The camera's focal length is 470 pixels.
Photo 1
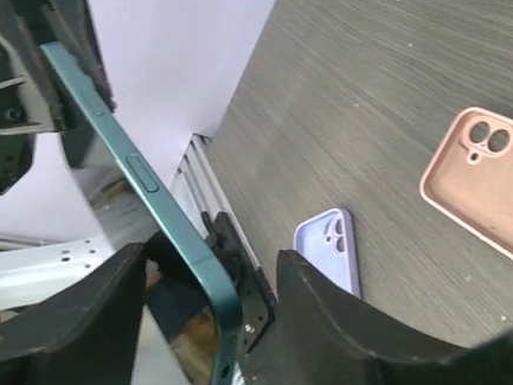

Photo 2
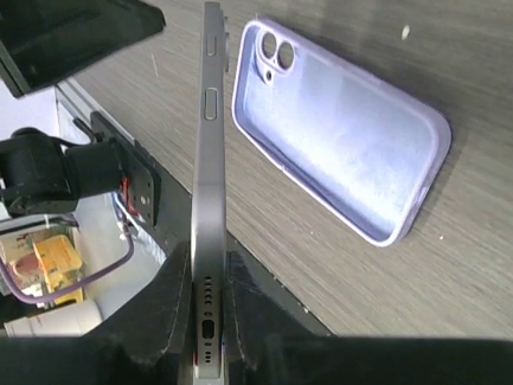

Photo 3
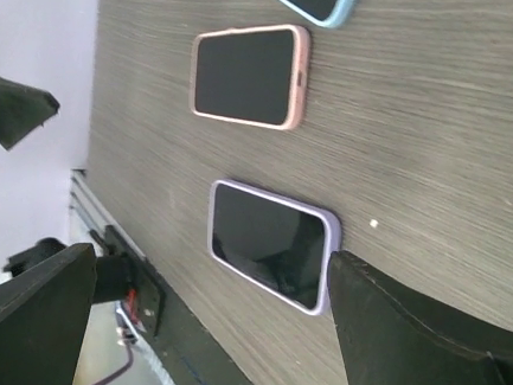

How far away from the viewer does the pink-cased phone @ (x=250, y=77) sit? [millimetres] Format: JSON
{"value_mm": 374}
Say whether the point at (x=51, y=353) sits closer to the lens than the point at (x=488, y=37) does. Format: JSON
{"value": true}
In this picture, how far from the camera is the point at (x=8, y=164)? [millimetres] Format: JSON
{"value_mm": 772}
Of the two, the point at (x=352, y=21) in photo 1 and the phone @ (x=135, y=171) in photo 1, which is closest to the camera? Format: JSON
{"value": "phone @ (x=135, y=171) in photo 1"}
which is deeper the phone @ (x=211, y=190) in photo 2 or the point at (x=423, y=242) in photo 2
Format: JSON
{"value": "point at (x=423, y=242) in photo 2"}
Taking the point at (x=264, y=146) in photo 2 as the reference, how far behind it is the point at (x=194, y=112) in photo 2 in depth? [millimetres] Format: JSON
{"value_mm": 87}
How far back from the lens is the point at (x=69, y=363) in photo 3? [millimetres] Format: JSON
{"value_mm": 120}
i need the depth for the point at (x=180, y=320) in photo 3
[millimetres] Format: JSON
{"value_mm": 514}
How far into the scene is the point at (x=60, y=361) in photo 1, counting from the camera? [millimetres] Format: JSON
{"value_mm": 67}
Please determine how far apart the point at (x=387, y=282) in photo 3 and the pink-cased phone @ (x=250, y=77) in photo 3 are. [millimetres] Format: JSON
{"value_mm": 288}
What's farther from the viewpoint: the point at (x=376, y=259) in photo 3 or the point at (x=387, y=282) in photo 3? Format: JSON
{"value": "point at (x=376, y=259) in photo 3"}
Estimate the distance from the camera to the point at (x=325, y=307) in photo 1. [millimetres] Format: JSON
{"value_mm": 94}
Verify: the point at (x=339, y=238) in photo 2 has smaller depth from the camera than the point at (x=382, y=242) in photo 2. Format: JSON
{"value": false}
